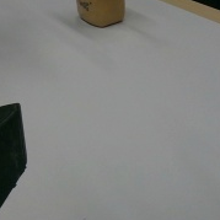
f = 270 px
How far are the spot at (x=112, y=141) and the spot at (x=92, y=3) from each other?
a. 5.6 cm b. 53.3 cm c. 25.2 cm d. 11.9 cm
c.
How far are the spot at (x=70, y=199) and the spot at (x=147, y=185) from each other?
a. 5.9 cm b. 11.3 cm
a.
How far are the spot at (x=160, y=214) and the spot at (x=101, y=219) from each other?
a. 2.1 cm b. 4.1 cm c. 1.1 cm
b.
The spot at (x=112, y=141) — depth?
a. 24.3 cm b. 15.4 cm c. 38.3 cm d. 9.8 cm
a.
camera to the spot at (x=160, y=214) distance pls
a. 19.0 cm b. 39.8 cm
a.
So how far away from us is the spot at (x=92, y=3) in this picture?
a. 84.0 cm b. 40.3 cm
b.
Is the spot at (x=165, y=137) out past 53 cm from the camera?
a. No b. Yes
a.
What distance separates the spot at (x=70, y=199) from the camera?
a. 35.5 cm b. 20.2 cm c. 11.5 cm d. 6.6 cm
b.
